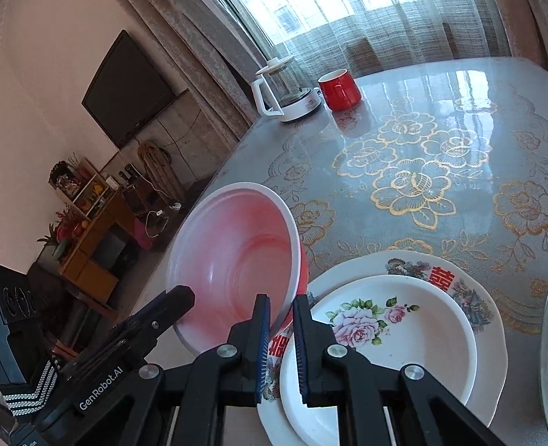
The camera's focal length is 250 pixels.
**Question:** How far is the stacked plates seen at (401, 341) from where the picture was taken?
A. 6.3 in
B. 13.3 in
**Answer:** A

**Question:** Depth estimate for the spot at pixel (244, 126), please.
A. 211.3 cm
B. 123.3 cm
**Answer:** B

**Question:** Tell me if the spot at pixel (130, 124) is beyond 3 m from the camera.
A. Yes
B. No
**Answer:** B

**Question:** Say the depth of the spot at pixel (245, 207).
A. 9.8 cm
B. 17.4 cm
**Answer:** B

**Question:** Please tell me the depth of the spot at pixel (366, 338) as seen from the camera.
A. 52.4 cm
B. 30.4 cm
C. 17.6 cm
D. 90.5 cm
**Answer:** C

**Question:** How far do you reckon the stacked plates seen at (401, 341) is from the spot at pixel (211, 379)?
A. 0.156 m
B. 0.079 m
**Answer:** A

